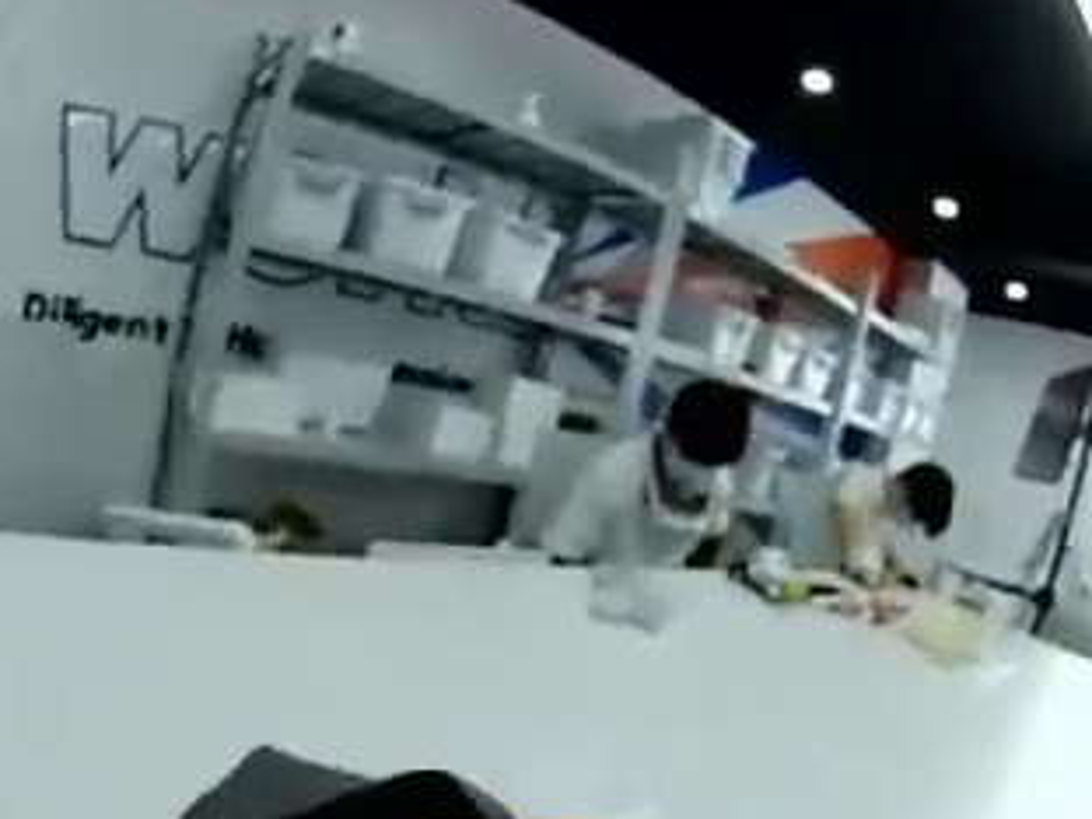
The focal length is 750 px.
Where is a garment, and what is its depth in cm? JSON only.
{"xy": [617, 523], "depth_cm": 181.8}
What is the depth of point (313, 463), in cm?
263.1
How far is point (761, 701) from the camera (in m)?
0.893
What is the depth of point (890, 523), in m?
2.265
